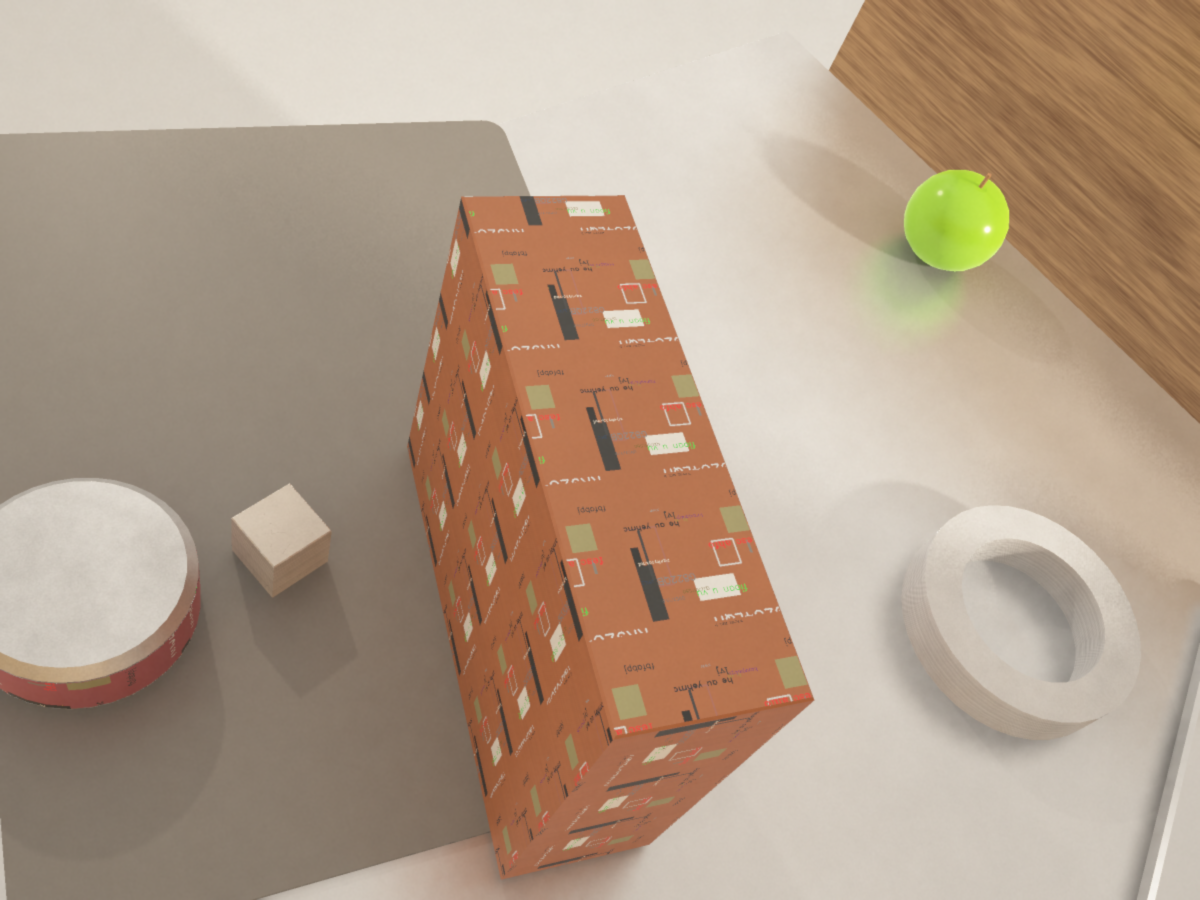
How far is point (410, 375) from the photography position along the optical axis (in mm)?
545

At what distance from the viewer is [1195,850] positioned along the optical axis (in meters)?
0.503

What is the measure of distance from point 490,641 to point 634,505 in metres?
0.102

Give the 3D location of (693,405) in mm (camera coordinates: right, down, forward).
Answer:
(31, -15, 366)

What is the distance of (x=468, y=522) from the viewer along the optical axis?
1.391 ft

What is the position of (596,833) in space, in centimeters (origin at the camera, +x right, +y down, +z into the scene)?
(-0.1, 13.7, 40.0)

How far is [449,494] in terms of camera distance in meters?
0.449

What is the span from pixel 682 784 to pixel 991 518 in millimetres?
269

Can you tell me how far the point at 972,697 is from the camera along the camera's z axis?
1.691 ft

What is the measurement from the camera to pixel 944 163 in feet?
2.840

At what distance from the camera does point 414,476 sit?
0.512 meters

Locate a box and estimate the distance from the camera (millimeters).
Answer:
(586, 539), 328 millimeters

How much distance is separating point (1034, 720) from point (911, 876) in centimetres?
9.4

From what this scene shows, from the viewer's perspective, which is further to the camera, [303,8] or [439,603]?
[303,8]

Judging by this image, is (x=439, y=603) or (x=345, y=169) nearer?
(x=439, y=603)

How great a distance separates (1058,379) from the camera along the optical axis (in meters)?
0.669

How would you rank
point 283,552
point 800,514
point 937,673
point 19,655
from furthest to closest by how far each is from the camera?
point 800,514
point 937,673
point 283,552
point 19,655

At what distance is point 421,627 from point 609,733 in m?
0.193
